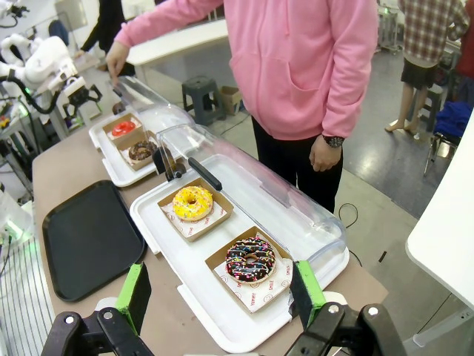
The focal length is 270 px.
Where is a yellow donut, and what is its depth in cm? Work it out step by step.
Position in the image: (193, 200)
Endpoints: (172, 203), (212, 203)
Apparent size = 212 - 172 = 40 px
Actual size ~ 9.1 cm
Depth = focal length * actual size / apparent size = 270 * 9.1 / 40 = 61.4 cm
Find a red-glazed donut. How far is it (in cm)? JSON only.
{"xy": [124, 127], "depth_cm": 95.0}
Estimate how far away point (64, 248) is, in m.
0.652
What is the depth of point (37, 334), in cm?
52.7
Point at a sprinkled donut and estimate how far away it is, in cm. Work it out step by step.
Position in the image: (244, 271)
Endpoints: (234, 277), (268, 243)
Apparent size = sqrt((268 - 234)**2 + (277 - 243)**2) = 48 px
Actual size ~ 9.3 cm
Depth = focal length * actual size / apparent size = 270 * 9.3 / 48 = 52.3 cm
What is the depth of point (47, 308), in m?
0.590
